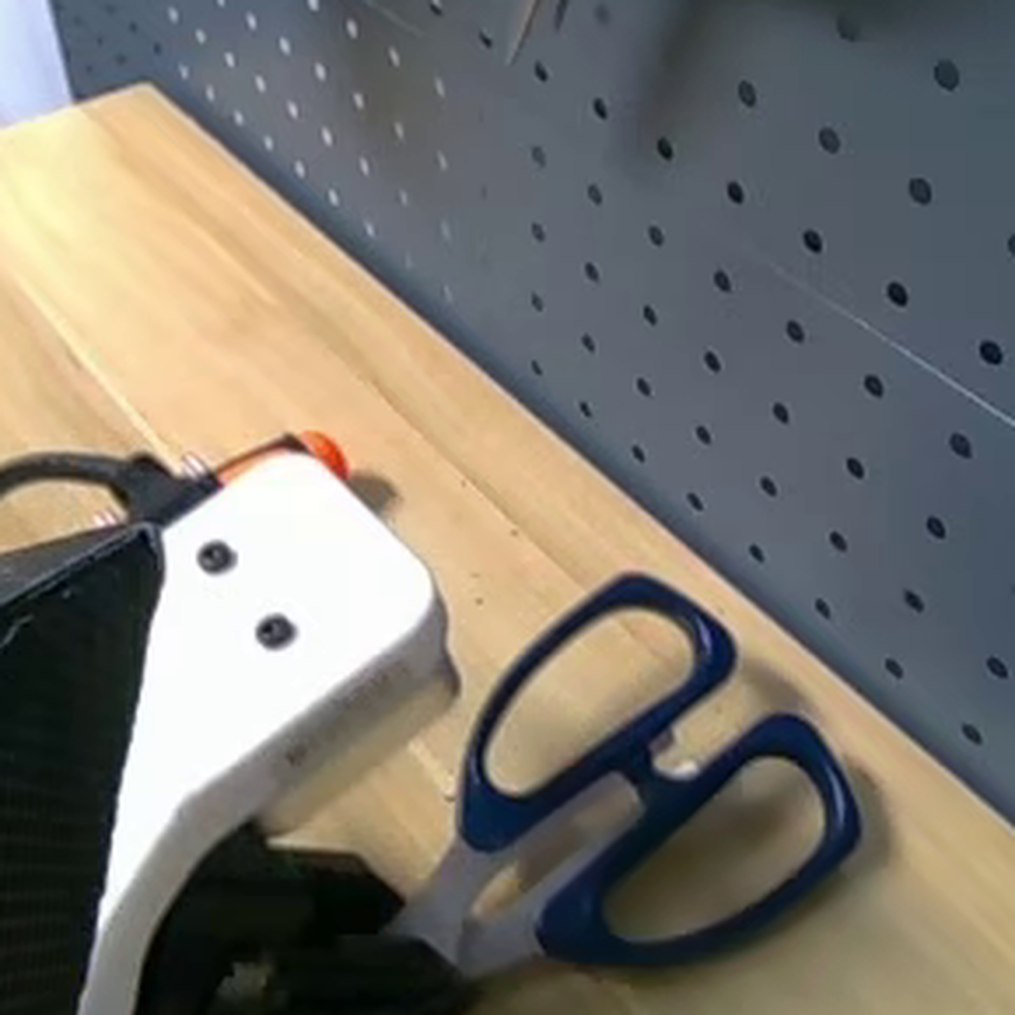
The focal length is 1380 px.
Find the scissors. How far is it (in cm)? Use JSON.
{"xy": [505, 827], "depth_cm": 31.2}
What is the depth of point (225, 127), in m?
0.558
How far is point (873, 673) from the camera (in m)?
0.357
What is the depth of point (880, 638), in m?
0.349
